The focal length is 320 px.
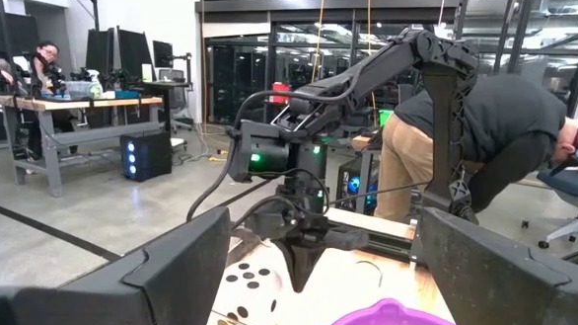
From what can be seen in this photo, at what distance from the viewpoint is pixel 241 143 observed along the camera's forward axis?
1.289 feet

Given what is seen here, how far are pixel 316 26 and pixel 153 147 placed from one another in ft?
9.205

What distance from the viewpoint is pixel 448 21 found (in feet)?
12.402

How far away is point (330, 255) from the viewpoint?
658 mm

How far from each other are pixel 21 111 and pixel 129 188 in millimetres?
1103

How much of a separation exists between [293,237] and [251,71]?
16.605 feet

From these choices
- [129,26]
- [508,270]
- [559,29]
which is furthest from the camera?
[129,26]

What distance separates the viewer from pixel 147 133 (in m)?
3.413

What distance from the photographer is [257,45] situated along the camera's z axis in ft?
16.572

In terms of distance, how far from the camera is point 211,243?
0.290 ft

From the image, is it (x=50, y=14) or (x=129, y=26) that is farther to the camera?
(x=129, y=26)

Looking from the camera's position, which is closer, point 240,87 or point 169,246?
point 169,246

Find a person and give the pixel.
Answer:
[475, 135]

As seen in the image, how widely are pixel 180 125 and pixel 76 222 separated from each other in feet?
9.504

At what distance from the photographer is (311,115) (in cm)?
40.3

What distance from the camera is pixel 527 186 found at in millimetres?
3434

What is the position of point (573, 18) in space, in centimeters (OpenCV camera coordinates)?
(302.9, -153.4, 328.8)

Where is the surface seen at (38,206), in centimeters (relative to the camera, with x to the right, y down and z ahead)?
(-212.0, 37.7, 274.7)
